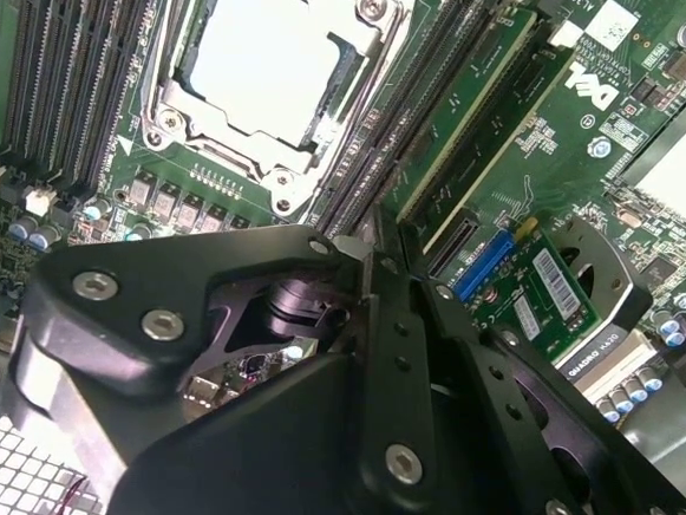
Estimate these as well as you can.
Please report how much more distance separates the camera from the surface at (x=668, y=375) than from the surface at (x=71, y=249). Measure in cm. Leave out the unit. 14.9
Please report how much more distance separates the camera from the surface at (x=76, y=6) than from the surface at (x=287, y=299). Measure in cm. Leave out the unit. 4.6
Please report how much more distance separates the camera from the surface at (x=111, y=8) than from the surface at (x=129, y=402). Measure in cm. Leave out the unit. 9.1
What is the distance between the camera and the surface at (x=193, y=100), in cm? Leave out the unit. 16.9
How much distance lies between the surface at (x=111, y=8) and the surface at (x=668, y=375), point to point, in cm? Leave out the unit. 28.8
